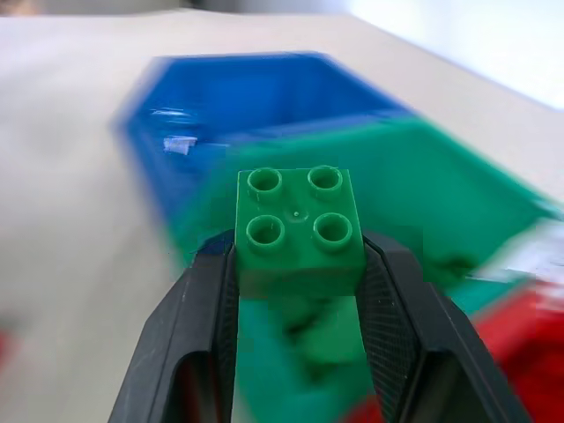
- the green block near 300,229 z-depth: 3.5 in
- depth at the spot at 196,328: 2.4 in
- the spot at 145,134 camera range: 9.4 in
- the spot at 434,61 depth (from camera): 23.7 in
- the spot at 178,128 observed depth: 10.1 in
